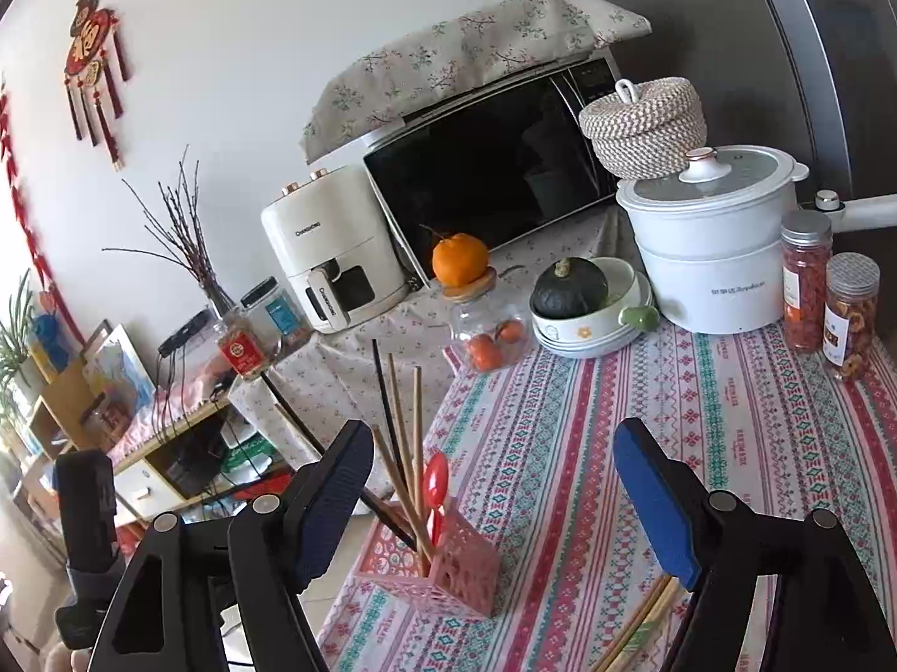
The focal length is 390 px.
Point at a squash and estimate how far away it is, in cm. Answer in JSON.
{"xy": [571, 287], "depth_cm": 47.4}
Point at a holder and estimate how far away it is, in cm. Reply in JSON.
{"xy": [459, 585], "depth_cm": 24.0}
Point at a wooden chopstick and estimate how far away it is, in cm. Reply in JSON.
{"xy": [655, 591], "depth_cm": 22.2}
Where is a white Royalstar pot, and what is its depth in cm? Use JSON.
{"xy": [704, 224], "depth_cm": 33.2}
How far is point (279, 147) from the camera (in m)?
0.769
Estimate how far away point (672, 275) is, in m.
0.406
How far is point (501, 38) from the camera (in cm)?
48.3
